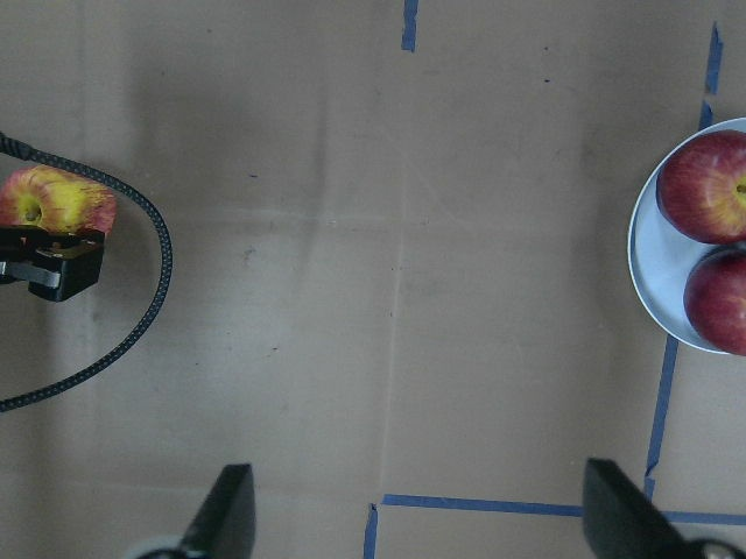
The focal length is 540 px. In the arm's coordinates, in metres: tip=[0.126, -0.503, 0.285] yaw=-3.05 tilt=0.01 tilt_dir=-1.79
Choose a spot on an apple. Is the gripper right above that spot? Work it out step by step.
Apple: pixel (701, 192)
Where the gripper would land: (391, 321)
Gap right in the image ≈ 0.205 m
Gap up in the image ≈ 0.094 m
Image right, in the arm's axes = (cos(yaw), sin(yaw)) = (cos(-3.05), sin(-3.05)) = (-0.996, -0.091)
Image up, in the arm's axes = (-sin(yaw), cos(yaw)) = (0.091, -0.996)
Move = gap right × image right + gap up × image up = 0.205 × (-0.996, -0.091) + 0.094 × (0.091, -0.996) = (-0.196, -0.112) m
New position = tip + move = (0.126, -0.503) + (-0.196, -0.112) = (-0.070, -0.615) m
Length of the move = √((-0.196)² + (-0.112)²) = 0.226 m
Lined up (within 0.02 m)? 0.226 ≥ 0.02, so no
